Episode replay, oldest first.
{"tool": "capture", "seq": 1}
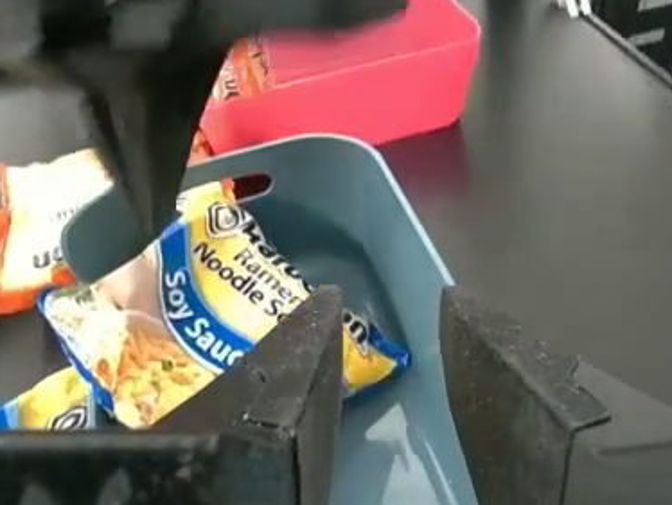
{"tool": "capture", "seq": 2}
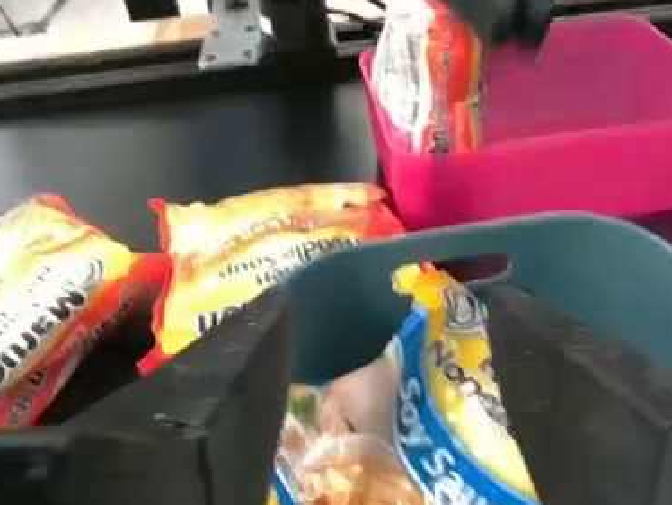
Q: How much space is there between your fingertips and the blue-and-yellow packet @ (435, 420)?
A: about 83mm
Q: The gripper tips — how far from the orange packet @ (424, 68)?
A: about 189mm
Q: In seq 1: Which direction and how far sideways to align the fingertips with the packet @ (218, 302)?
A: left 60mm
